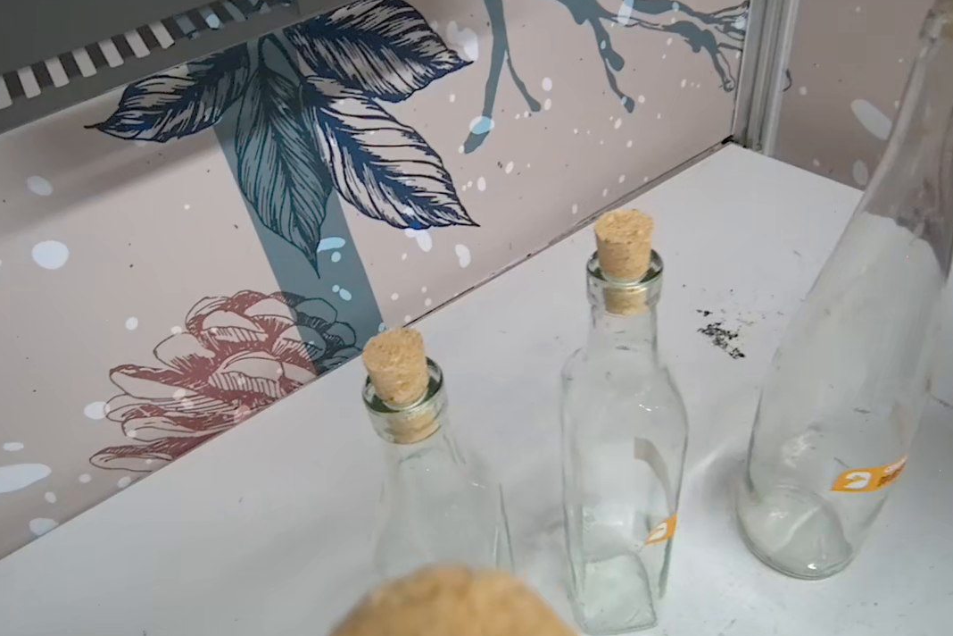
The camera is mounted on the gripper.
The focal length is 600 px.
Q1. Give your best guess for how wide the slimmer corked bottle near 625,417 is.
A1. about 5.6cm

Q2. closer to camera: the orange label near 863,481 or the slimmer corked bottle near 625,417?
A2. the slimmer corked bottle

Q3. How far off is the tall corked bottle near 851,365 from whoever took this picture?
A3. about 29.2cm

